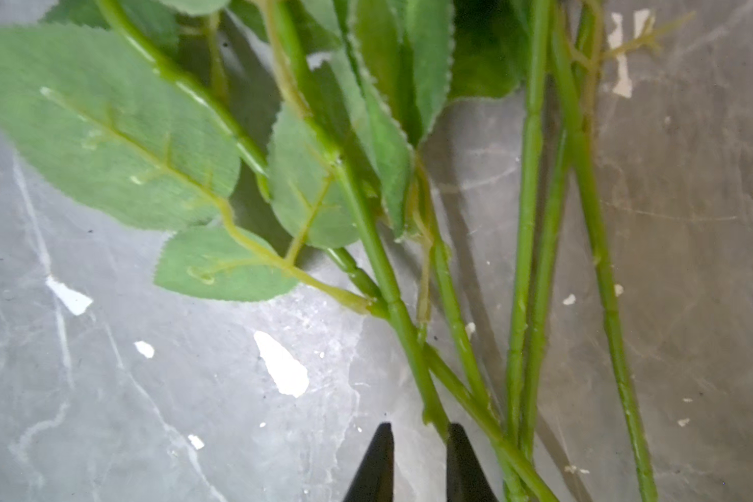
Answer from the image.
the stems at 524,255 horizontal side vs hand ... Right
the stems at 524,255 vert. offset from the gripper axis, wrist cam ... Up 3 centimetres
the stems at 524,255 distance along gripper axis ... 4 centimetres
